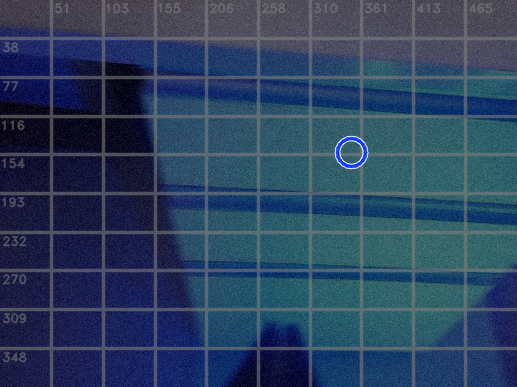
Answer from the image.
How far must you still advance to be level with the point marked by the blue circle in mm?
about 299 millimetres
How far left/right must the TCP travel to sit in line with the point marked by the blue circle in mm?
right by 28 millimetres
